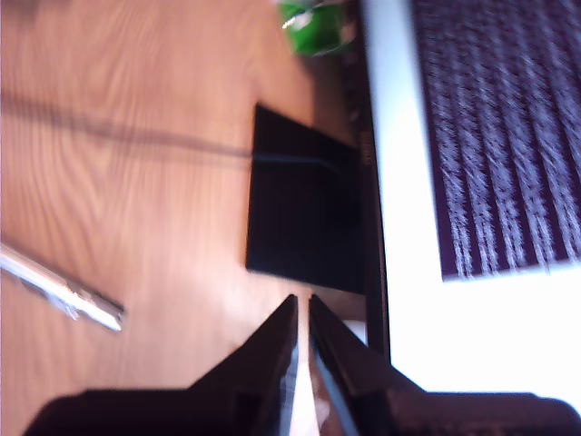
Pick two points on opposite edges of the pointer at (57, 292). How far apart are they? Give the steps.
Real span ≈ 1.9 cm
Edge pixels: (51, 303), (66, 276)
Apparent span = sqrt((66 - 51)^2 + (303 - 276)^2) = 31 px
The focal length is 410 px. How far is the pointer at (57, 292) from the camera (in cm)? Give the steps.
Distance = focal length * real span / apparent span = 410 * 1.9 / 31 = 25.1 cm
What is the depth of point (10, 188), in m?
0.267
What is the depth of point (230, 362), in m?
0.088
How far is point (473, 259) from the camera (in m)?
0.264
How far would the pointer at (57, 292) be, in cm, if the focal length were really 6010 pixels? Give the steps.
Distance = focal length * real span / apparent span = 6010 * 1.9 / 31 = 368.4 cm
